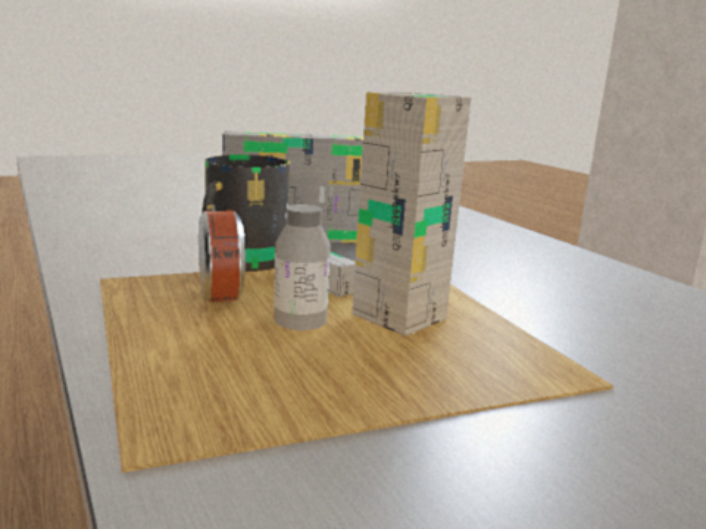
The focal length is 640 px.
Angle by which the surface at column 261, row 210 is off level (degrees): 89
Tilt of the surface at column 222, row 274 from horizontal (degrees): 85
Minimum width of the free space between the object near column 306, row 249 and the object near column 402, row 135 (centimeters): 2.6
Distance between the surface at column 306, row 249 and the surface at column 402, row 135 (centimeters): 12.1
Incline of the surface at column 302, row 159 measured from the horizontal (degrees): 90
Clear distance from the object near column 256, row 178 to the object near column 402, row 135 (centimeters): 14.7
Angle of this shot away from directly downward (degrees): 72
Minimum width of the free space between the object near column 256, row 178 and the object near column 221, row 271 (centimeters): 1.9
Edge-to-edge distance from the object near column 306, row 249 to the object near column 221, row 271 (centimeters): 2.9
